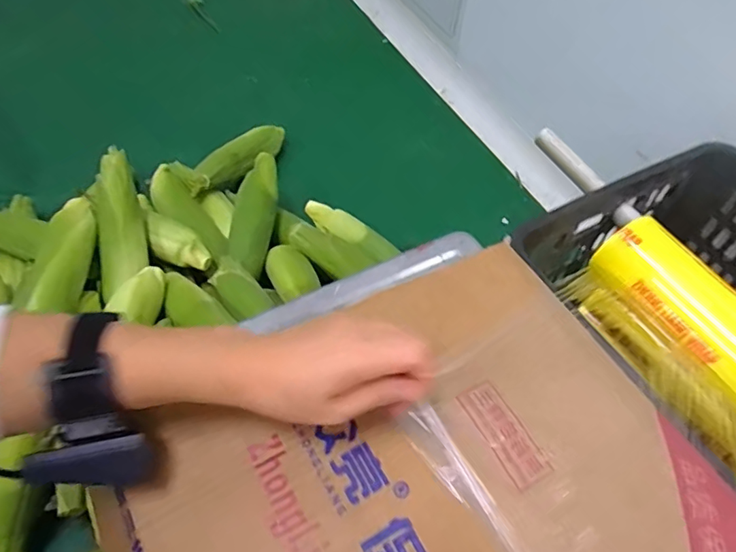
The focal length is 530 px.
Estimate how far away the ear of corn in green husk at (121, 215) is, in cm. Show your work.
Edge pixels: (108, 147), (126, 280)
True size: about 17.4 cm
Apparent size = sqrt((126 - 108)^2 + (280 - 147)^2) = 134 px
Depth = focal length * true size / apparent size = 530 * 17.4 / 134 = 68.8 cm
